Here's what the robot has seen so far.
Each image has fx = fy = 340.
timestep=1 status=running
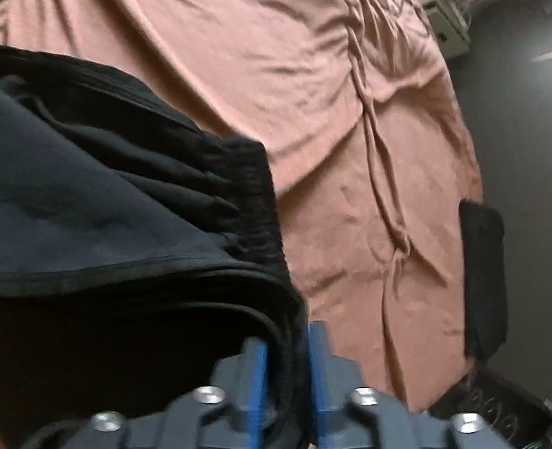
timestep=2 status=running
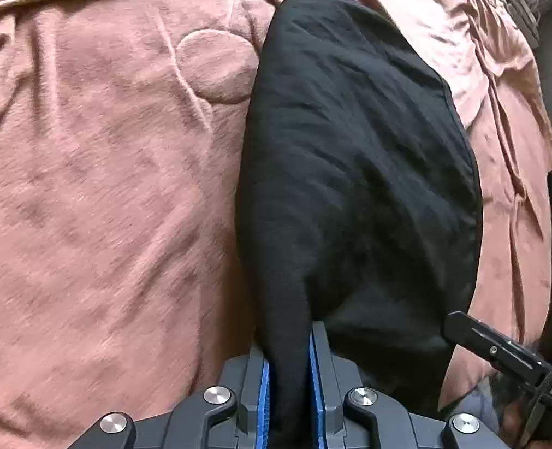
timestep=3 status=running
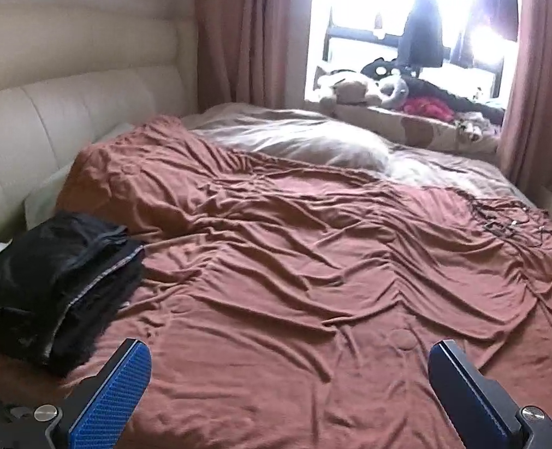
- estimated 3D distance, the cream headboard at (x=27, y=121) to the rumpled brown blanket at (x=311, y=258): 32.5 inches
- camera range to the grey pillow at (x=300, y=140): 49.4 inches
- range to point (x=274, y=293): 23.5 inches
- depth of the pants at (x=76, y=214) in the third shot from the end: 5.2 inches
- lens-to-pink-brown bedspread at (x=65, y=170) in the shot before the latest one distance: 4.6 inches
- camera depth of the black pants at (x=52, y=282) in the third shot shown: 13.9 inches
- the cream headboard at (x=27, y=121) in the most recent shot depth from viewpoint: 27.2 inches
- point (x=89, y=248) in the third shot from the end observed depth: 5.0 inches
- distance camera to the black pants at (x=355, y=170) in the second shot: 5.3 inches
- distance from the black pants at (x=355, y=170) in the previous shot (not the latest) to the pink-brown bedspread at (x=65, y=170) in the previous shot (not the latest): 4.7 inches
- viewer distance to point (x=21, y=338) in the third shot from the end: 4.6 inches
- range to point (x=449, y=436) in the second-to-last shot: 2.3 inches
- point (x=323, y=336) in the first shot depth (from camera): 4.1 inches
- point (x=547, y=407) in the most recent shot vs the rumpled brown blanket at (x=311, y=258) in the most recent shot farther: the rumpled brown blanket at (x=311, y=258) in the most recent shot
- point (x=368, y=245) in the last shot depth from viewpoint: 30.4 inches
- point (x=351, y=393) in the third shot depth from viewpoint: 15.8 inches
